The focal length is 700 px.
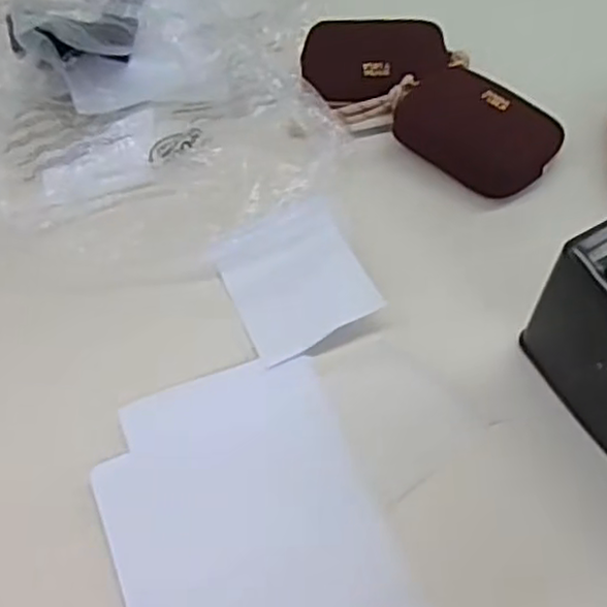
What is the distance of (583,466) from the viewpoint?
37.9 cm

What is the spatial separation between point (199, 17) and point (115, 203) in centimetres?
21.4

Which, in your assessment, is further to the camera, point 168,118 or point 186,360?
point 168,118

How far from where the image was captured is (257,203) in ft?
1.671

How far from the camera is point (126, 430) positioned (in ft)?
1.354

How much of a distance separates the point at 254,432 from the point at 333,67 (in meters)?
0.309

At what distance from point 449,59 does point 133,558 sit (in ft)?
1.441

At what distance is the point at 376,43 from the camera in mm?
573

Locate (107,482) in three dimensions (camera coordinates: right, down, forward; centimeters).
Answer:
(-11.0, 10.1, 39.0)

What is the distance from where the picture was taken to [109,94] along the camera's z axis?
585 mm

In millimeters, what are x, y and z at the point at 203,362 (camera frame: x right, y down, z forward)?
(-63, 38, 446)

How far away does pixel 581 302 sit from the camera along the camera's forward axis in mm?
361

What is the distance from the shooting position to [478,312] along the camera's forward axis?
44.3 cm

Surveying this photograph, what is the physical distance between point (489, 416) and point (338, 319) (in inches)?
4.33

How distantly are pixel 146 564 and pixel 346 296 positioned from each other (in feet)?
0.655

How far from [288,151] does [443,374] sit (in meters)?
0.213

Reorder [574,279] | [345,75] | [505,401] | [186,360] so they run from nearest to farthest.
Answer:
[574,279] < [505,401] < [186,360] < [345,75]

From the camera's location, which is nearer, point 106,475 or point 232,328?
point 106,475

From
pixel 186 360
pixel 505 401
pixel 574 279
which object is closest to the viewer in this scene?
pixel 574 279

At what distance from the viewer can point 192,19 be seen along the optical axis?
2.063 ft

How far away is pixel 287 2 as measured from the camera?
2.102 feet

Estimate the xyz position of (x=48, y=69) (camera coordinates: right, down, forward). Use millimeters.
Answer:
(-214, -196, 597)

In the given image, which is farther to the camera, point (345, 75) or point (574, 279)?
point (345, 75)
